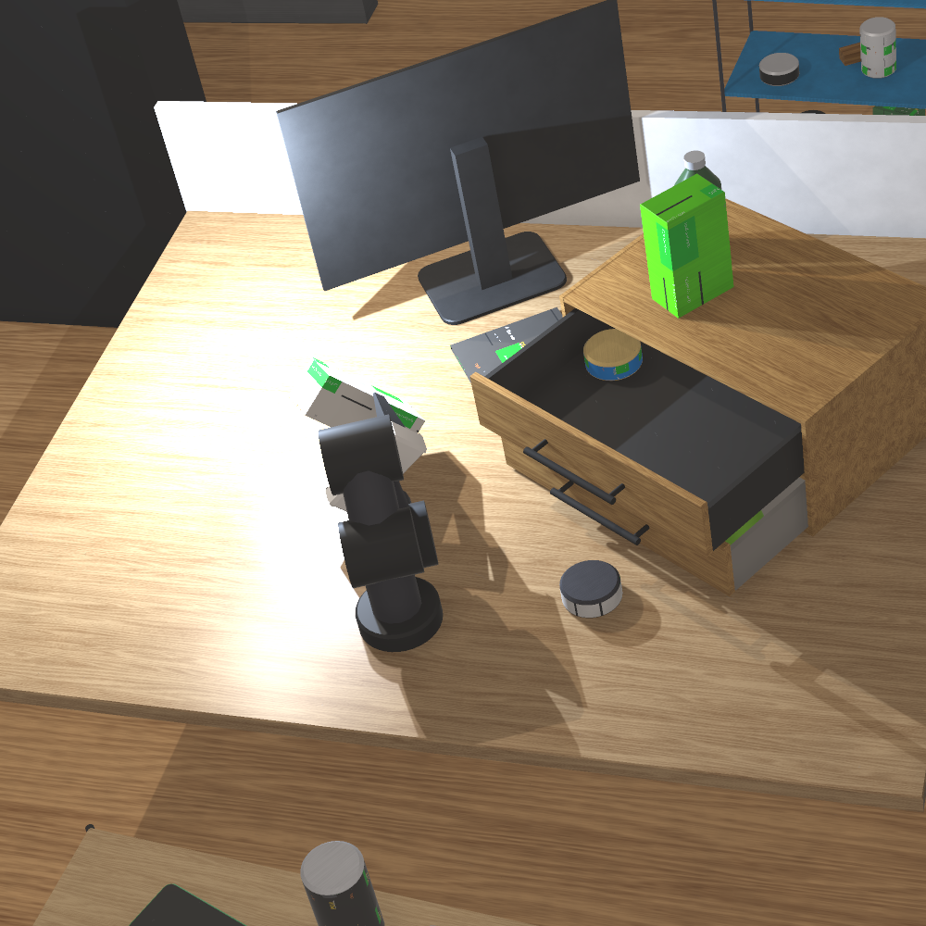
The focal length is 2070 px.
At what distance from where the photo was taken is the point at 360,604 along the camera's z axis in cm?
290.0

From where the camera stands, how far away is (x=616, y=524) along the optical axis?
9.501 feet

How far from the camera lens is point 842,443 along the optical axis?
2.848 metres

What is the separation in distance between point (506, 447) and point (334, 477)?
0.370 m

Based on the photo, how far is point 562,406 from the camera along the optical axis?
118.63 inches

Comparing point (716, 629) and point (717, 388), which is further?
point (717, 388)

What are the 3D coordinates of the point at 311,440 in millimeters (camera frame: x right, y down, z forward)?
(-236, -35, 3226)

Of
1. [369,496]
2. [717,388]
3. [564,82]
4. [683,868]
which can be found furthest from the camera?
[683,868]

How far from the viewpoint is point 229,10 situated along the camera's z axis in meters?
5.987

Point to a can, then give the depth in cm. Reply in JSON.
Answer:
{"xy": [612, 355], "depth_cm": 302.4}

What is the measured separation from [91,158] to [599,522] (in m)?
2.176

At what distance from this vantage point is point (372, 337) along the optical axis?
3.388m

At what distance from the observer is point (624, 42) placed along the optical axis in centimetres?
560.0

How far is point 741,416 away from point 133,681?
93.7 centimetres

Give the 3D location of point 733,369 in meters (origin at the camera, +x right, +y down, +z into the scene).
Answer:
(0.374, -0.128, 2.854)

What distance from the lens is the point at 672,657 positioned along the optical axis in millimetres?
2781

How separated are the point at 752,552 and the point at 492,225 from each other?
31.54 inches

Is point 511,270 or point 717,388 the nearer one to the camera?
point 717,388
